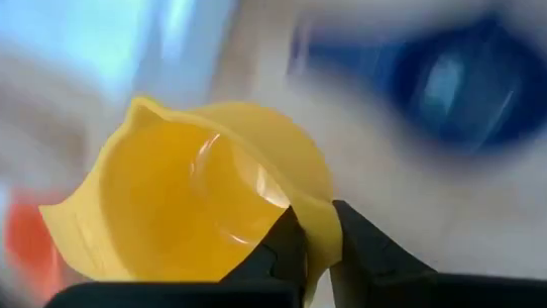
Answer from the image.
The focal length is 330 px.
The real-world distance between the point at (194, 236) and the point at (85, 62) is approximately 25.9cm.
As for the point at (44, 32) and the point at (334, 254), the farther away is the point at (44, 32).
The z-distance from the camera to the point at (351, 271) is 7.4cm.
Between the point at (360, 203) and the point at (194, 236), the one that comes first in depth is the point at (194, 236).
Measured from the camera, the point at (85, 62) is 31.4cm away.
